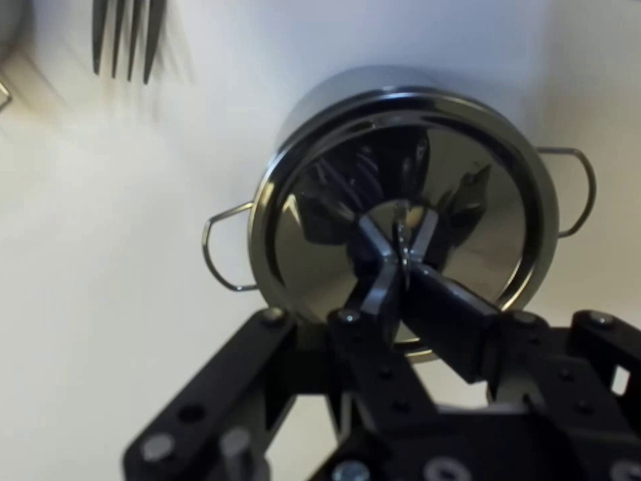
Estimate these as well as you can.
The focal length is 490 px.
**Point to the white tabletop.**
x=52, y=300

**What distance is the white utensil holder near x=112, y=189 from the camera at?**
not found

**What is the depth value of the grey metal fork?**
about 0.180 meters

